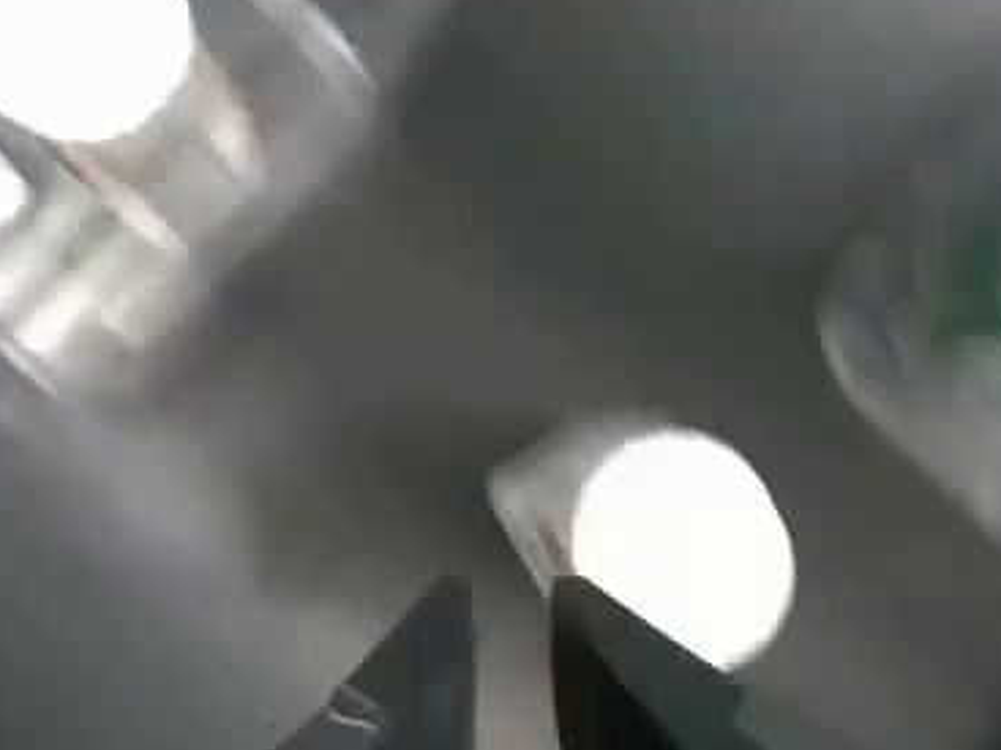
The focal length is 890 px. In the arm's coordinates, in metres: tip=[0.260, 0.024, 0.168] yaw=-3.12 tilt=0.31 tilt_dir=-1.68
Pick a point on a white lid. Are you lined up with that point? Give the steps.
White lid: at (72, 55)
Where the gripper would land: (459, 501)
Offset right in the image ≈ -0.080 m
Offset up in the image ≈ 0.096 m
Image right, in the arm's axes = (cos(yaw), sin(yaw)) = (cos(-3.12), sin(-3.12)) = (-1.000, -0.022)
Image up, in the arm's axes = (-sin(yaw), cos(yaw)) = (0.022, -1.000)
Move = offset right × image right + offset up × image up = -0.080 × (-1.000, -0.022) + 0.096 × (0.022, -1.000) = (0.082, -0.094) m
Target = tip + move = (0.260, 0.024) + (0.082, -0.094) = (0.342, -0.070) m
Distance to move = √(0.082² + (-0.094)²) = 0.125 m
Lined up (within 0.02 m)? 0.125 ≥ 0.02, so no
